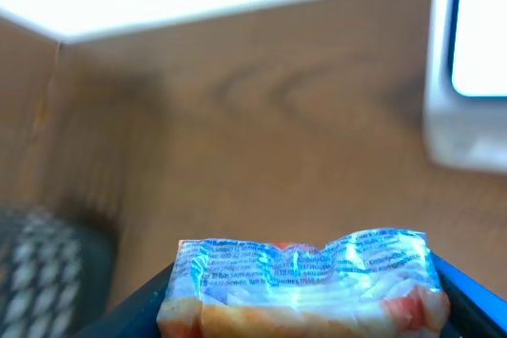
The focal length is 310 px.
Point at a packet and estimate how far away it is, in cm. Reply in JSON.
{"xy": [356, 289], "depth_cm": 6.7}
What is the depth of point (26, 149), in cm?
63.0
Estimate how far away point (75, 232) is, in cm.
38.5
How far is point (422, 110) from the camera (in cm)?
21.5
